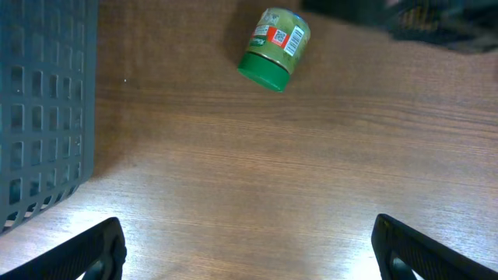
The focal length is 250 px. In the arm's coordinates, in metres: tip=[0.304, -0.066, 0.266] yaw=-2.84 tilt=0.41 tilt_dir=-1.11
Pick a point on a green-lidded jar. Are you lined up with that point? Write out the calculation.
Green-lidded jar: pixel (274, 47)
Going straight down, the gripper lands at: (262, 154)
Offset right in the image ≈ 0.014 m
Offset up in the image ≈ 0.132 m
Image right, in the arm's axes = (cos(yaw), sin(yaw)) = (cos(-2.84), sin(-2.84)) = (-0.955, -0.297)
Image up, in the arm's axes = (-sin(yaw), cos(yaw)) = (0.297, -0.955)
Move = offset right × image right + offset up × image up = 0.014 × (-0.955, -0.297) + 0.132 × (0.297, -0.955) = (0.026, -0.130) m
Goal = tip + move = (0.304, -0.066) + (0.026, -0.130) = (0.330, -0.196) m
Length of the move = √(0.026² + (-0.130)²) = 0.133 m
Lined up (within 0.02 m)? 0.133 ≥ 0.02, so no
